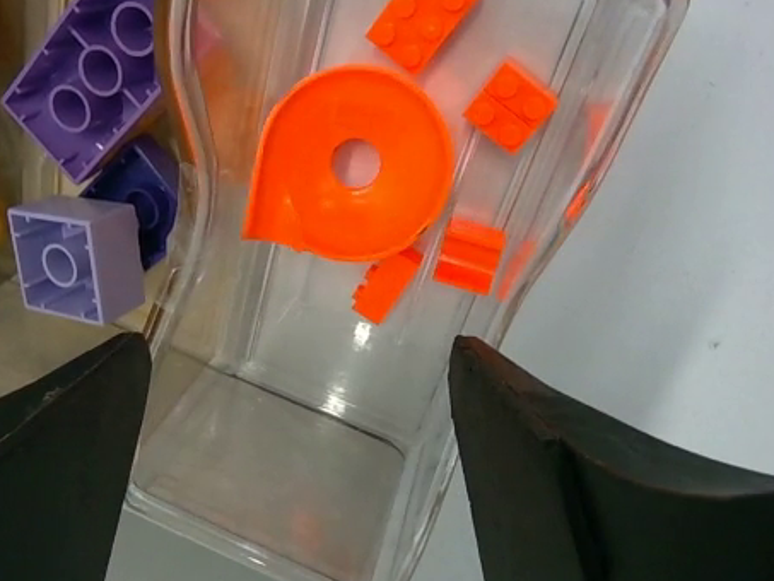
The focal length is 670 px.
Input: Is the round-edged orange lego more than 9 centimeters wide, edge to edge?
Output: No
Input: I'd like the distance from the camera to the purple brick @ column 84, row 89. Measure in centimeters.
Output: The depth at the purple brick @ column 84, row 89 is 18 centimeters.
